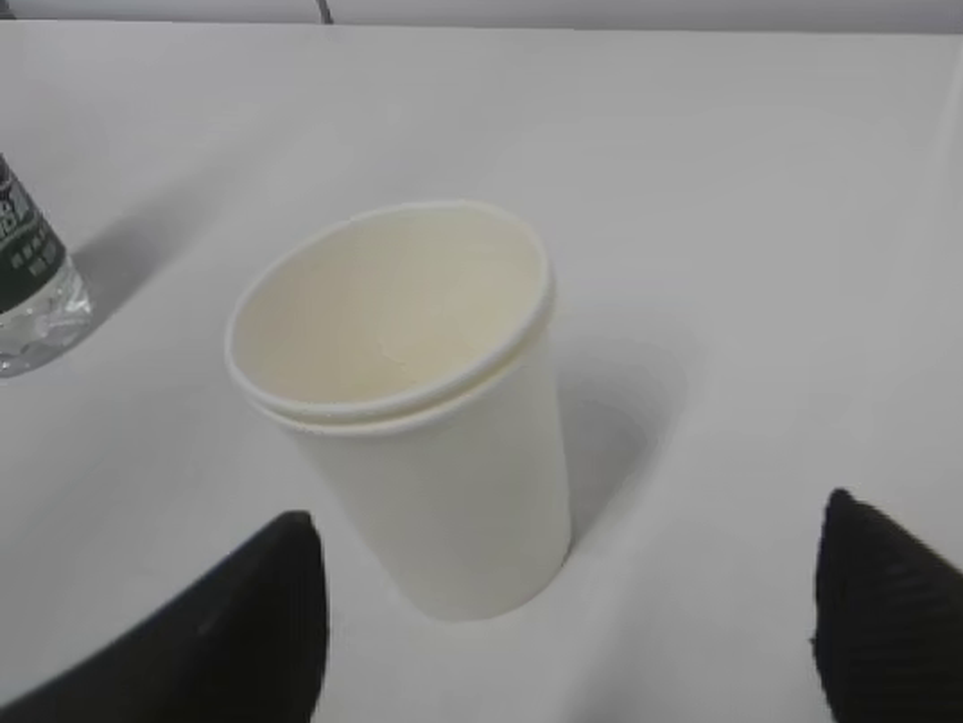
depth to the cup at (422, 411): 17.0 centimetres
